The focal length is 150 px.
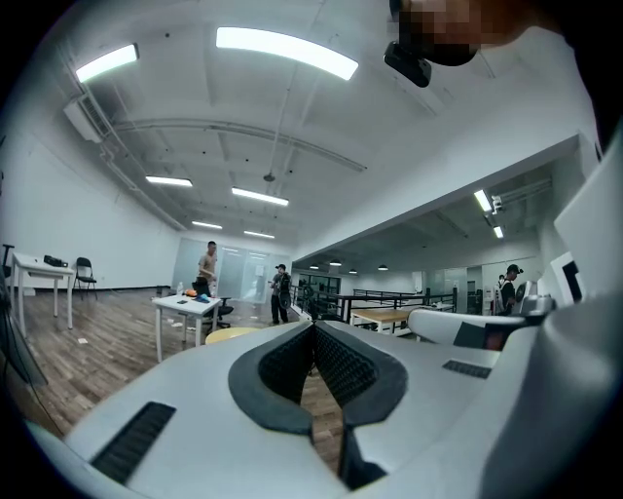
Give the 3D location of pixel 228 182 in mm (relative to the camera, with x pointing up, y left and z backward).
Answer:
(1970, 2515, -3818)

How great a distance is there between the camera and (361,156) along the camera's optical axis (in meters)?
2.475

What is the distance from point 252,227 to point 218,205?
180.3cm

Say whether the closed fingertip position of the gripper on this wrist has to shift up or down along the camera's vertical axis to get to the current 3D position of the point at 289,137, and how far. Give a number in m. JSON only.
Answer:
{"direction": "up", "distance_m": 1.885}

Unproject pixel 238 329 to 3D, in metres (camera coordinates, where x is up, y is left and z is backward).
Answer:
(-0.750, 0.682, -1.177)

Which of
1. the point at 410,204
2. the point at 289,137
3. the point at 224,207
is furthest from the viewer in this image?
the point at 224,207

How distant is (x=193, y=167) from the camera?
306.0 cm

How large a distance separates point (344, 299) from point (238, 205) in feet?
16.652

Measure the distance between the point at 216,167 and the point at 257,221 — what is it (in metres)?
3.376

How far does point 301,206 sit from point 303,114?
3279 millimetres

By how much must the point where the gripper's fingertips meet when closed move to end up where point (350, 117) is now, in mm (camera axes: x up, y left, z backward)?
(2054, -571, -1651)

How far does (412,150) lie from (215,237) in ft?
24.047

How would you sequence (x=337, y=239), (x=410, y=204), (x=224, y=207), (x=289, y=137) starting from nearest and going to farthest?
1. (x=410, y=204)
2. (x=289, y=137)
3. (x=337, y=239)
4. (x=224, y=207)

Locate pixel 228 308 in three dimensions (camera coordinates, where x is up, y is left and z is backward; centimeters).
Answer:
(-124.3, 176.0, -269.9)

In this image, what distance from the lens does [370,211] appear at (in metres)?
2.408

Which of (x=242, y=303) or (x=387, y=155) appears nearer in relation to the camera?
(x=387, y=155)

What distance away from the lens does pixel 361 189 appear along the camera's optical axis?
2732 mm

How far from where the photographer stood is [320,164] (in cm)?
298.2

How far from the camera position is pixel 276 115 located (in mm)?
1774

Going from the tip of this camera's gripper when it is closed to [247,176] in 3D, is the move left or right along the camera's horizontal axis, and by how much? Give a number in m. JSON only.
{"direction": "left", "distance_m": 1.779}

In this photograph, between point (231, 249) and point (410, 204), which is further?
point (231, 249)

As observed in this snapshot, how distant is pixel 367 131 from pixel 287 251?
5.729 m

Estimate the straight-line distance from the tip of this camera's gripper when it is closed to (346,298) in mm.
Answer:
2913

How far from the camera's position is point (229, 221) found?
623.8cm

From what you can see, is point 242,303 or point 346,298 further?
point 242,303

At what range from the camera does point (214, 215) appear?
19.476 feet

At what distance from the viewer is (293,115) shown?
179.2cm
